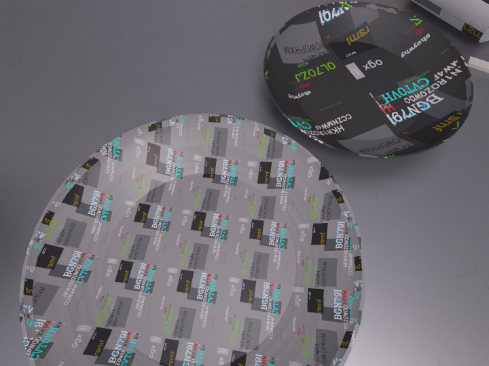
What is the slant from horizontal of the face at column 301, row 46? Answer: 32 degrees
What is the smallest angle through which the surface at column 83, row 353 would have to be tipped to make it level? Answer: 35 degrees
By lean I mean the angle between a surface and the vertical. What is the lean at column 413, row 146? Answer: 52 degrees
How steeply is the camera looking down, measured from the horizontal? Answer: 65 degrees
